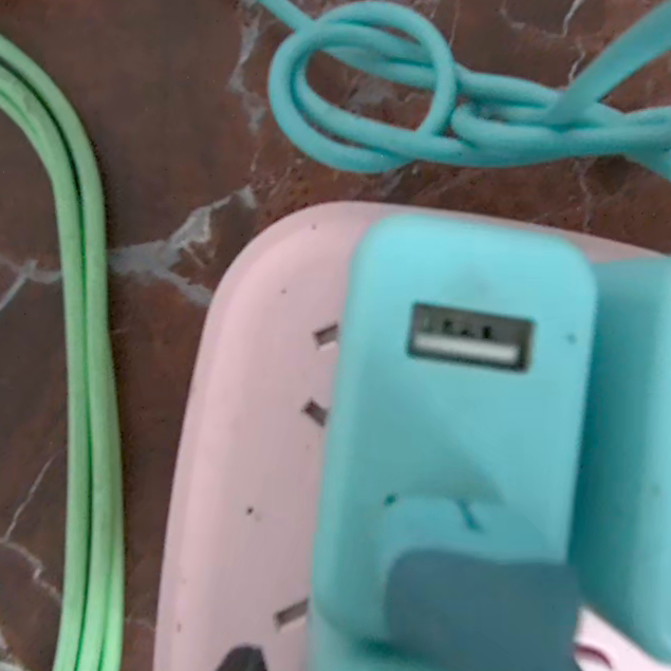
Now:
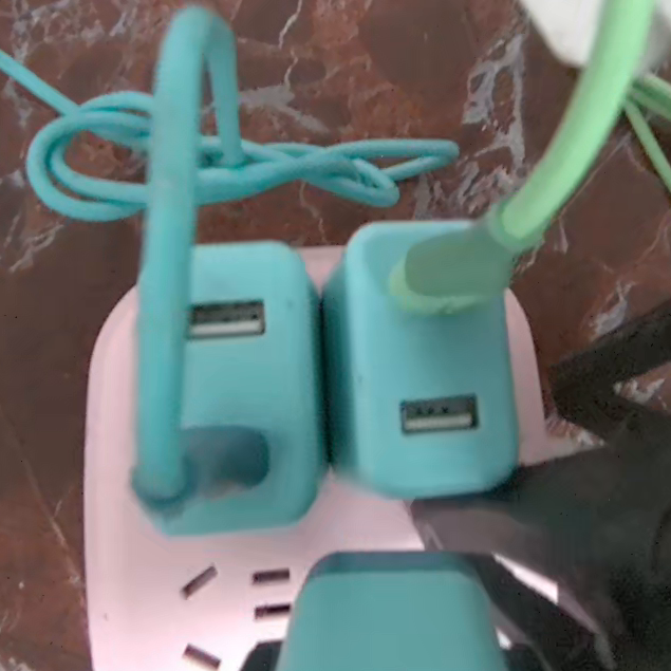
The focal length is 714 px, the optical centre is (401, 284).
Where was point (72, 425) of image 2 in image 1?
hidden
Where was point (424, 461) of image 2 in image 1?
moved
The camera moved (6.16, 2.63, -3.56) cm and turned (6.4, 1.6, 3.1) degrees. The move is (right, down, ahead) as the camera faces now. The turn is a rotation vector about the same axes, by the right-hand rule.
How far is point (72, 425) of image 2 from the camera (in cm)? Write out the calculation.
Match in image 1: hidden, so can't triangulate
Depth by eye ≈ 17.3 cm
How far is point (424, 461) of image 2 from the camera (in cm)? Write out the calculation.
Match in image 1: it moved, so can't triangulate
Depth by eye ≈ 10.8 cm
